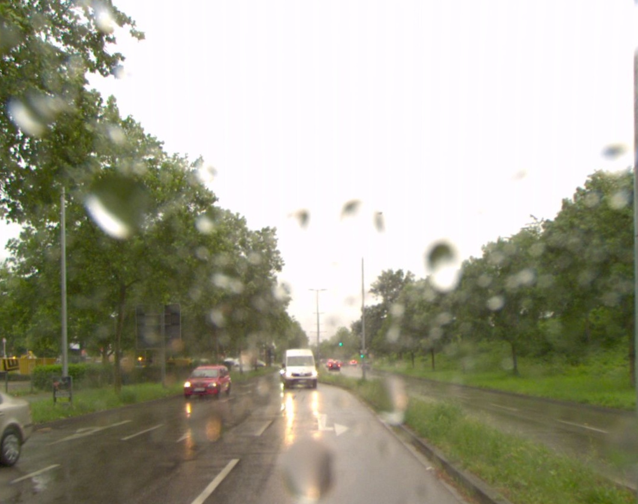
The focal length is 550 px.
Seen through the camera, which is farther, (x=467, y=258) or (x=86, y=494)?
(x=467, y=258)

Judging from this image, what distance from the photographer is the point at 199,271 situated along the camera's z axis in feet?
90.4

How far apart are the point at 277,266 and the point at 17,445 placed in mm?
41810

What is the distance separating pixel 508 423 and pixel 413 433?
5.66m

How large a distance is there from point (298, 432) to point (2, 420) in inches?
245

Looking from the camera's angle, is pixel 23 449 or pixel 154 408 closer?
pixel 23 449

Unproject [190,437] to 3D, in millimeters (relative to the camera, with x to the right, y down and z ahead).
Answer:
(-3053, 4336, 12263)

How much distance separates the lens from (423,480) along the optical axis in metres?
6.92

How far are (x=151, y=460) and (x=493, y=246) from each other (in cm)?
3351

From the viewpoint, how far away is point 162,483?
7.37m

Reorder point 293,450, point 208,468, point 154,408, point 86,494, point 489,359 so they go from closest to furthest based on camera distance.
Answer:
point 86,494 → point 208,468 → point 293,450 → point 154,408 → point 489,359

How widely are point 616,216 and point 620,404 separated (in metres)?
9.09

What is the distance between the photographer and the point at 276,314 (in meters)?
62.9

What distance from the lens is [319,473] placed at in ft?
25.0

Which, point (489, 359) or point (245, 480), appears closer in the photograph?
point (245, 480)

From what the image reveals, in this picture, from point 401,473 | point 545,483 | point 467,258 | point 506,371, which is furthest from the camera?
point 506,371

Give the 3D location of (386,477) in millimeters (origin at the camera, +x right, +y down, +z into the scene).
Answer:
(948, 3162, 7216)

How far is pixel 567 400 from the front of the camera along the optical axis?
69.5 feet

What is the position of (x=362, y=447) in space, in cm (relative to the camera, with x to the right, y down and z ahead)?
(82, 371, 985)

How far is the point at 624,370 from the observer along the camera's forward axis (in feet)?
95.3

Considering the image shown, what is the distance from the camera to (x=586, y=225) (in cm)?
2501

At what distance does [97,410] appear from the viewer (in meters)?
17.8

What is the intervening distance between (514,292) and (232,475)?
32.5 meters
